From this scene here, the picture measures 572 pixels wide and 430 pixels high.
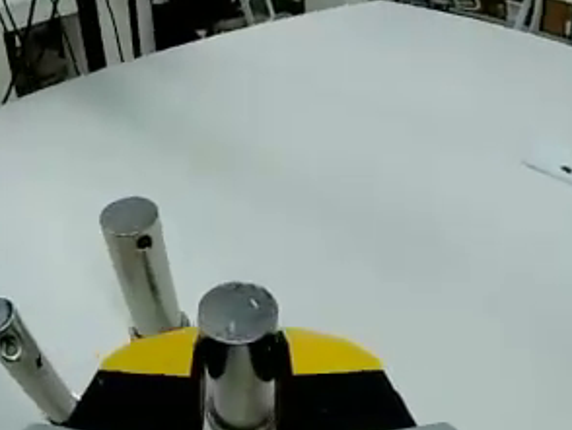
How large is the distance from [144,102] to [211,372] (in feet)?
1.016

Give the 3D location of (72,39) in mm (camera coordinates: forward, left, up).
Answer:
(1954, 1193, 974)

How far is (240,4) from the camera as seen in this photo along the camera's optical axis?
210.6 centimetres

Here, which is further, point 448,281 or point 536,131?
point 536,131

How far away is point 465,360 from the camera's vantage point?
0.504 feet

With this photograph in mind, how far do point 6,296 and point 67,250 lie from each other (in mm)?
43

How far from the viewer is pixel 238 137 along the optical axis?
0.987 ft

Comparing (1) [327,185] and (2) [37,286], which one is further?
(1) [327,185]

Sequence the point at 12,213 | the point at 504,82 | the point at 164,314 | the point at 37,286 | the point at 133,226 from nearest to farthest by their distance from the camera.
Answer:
the point at 133,226 < the point at 164,314 < the point at 37,286 < the point at 12,213 < the point at 504,82

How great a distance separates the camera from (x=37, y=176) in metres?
0.250

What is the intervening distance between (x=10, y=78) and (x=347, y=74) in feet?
5.262

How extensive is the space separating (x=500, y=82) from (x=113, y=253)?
0.461m

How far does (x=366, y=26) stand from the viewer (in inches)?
24.56

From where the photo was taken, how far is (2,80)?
1.363 metres

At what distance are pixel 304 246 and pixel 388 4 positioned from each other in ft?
2.704

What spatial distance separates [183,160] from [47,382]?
0.627ft

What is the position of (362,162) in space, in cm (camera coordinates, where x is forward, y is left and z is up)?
(27.5, -5.2, 3.4)

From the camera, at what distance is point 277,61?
17.72 inches

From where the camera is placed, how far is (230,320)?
100 millimetres

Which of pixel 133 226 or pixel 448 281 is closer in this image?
pixel 133 226

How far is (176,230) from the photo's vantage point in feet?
0.704

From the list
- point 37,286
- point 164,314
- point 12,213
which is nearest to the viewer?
point 164,314

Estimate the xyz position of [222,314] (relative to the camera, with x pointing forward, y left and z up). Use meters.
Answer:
(0.101, 0.015, -0.025)
